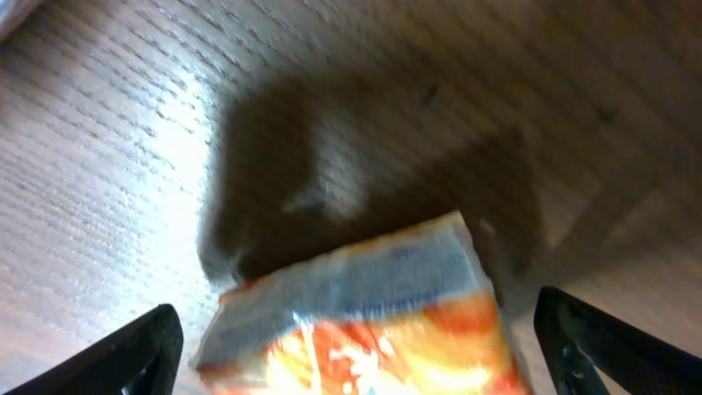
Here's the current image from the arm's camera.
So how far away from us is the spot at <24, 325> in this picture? Around 0.123 meters
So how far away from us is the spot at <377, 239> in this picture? Around 0.091 meters
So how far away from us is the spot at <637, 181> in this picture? Around 0.081 meters
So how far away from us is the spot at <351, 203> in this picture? Around 0.090 meters
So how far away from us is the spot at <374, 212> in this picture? Around 0.091 meters
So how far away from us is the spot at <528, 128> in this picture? Around 0.077 meters
